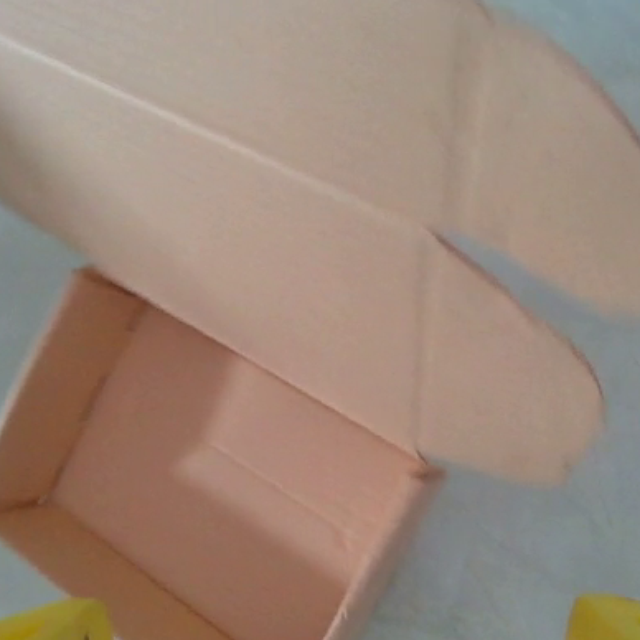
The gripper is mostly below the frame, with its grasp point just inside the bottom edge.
Question: How far apart are the fingertips and the tray @ [203, 503]? Tell me briefly.
Answer: roughly 18.6 cm

